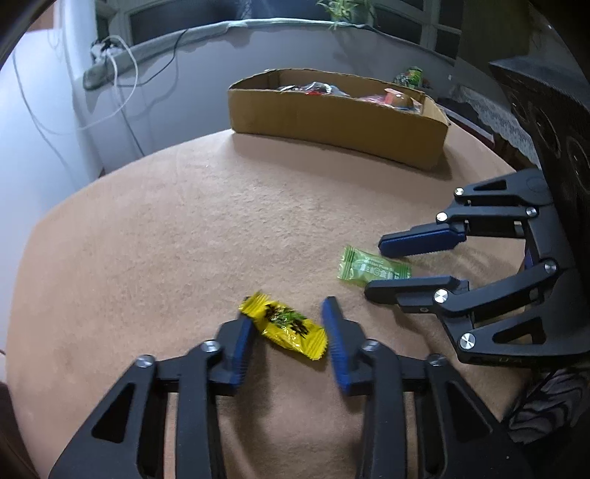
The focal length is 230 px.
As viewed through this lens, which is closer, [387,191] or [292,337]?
[292,337]

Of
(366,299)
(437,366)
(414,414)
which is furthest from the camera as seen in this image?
(366,299)

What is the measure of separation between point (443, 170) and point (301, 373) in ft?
0.891

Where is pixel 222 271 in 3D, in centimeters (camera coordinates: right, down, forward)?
(-4.4, 1.7, 14.2)

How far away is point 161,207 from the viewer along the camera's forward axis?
17.9 centimetres

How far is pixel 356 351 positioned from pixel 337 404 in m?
0.045

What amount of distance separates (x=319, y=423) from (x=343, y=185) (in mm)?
182

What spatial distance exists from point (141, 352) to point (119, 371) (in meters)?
0.023

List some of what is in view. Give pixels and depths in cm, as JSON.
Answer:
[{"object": "tan table cloth", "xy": [184, 228], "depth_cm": 16.3}, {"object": "yellow candy", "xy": [285, 324], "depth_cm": 10.6}]

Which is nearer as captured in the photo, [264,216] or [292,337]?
[292,337]

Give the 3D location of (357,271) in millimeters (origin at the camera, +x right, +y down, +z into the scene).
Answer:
(42, 17, 138)

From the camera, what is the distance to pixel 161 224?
16.6 cm

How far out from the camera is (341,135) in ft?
0.723

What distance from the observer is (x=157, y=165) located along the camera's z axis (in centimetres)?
22.3

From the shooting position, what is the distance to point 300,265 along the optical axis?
14.5 centimetres

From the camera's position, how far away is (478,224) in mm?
102

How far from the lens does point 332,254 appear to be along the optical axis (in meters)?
0.151

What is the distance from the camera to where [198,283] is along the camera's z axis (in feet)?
0.445
